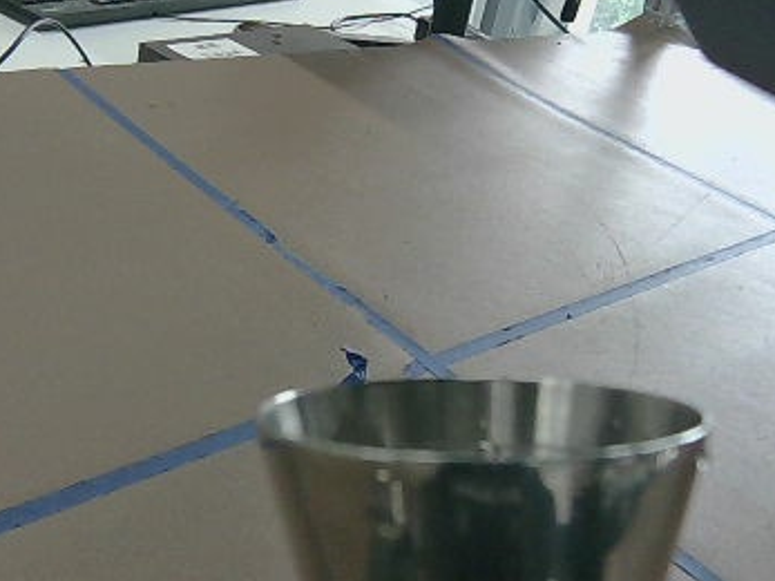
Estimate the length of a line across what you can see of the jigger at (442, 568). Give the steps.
Actual size ~ 7.7 cm
Opposite edges: (298, 568), (668, 568)
Size in the image = 668 - 298 = 370 px
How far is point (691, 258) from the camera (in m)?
0.705
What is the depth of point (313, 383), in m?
0.485
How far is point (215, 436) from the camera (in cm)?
43.5
